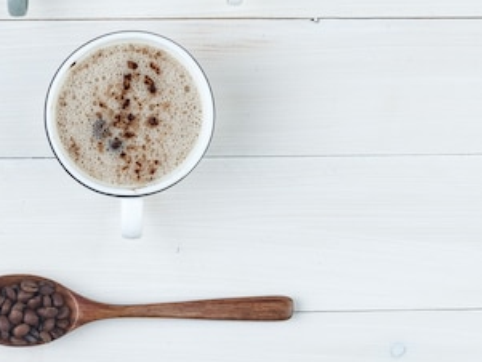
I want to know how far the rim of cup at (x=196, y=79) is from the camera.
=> Approximately 26 inches.
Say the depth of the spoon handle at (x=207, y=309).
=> Approximately 27 inches.
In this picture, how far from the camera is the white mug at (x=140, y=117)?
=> Approximately 26 inches.
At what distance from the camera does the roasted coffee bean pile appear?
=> Approximately 26 inches.
